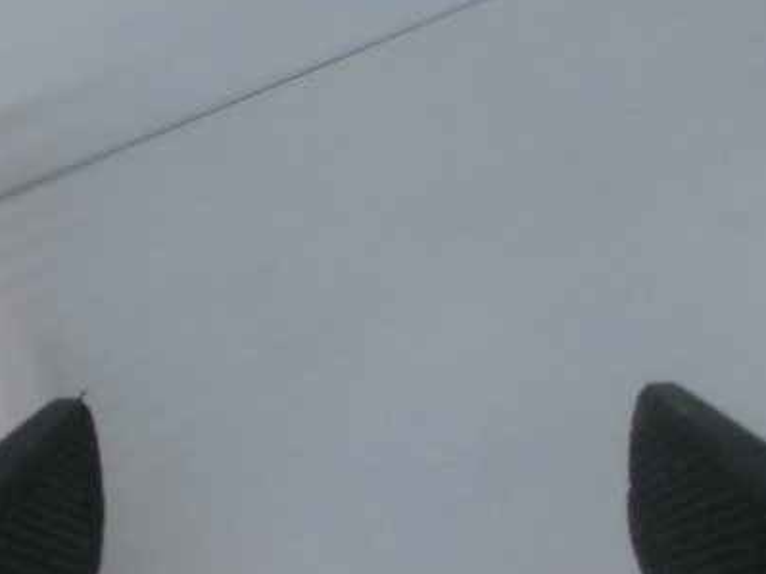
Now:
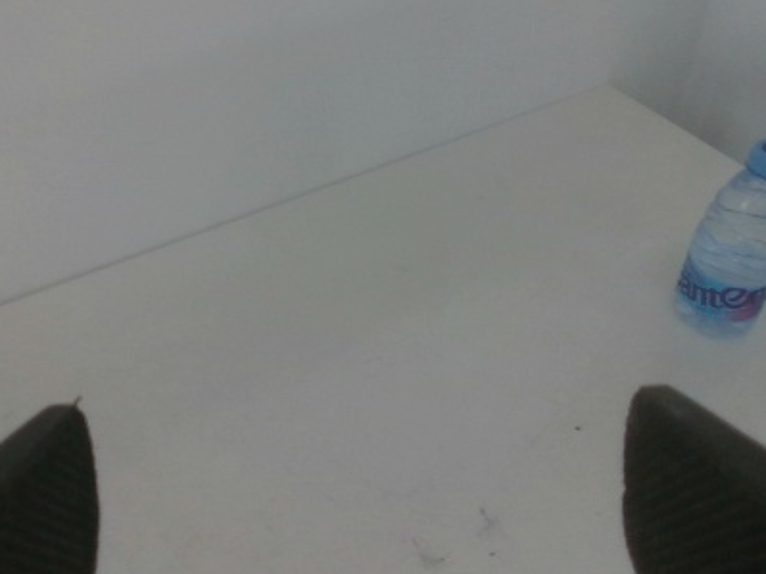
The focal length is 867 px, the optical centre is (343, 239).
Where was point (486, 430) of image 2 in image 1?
out of view
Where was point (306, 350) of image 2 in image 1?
[625, 204]
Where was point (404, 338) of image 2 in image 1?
[756, 195]
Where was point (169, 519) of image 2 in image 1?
[476, 433]
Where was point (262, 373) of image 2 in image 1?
[569, 234]
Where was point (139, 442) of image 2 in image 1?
[424, 322]
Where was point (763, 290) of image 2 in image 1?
out of view
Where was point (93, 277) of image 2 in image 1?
[334, 72]
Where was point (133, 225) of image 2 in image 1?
[391, 7]
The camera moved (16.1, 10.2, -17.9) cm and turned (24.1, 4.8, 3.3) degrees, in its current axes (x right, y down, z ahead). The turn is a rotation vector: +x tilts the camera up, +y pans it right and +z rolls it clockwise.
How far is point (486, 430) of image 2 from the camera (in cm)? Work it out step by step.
Same point in image 1: out of view, so can't triangulate
Estimated depth ≈ 62.2 cm
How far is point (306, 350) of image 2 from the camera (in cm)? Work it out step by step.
Same point in image 1: (625, 204)
Lens distortion: small
Corrected for the turn = (625, 204) rotated by (-24.1, -4.8, -3.3) degrees = (571, 566)
Disparity in x = 571 − 306 = 265 px
Pixels from centre = 571 − 343 = 228 px
Depth = (focal length × move right − pixels from centre × move ahead) / disparity = (867 × 16.1 − 228 × (-17.9)) / 265 = (13958.7 − (-4081.2)) / 265 = 18039.9 / 265 = 68.1 cm
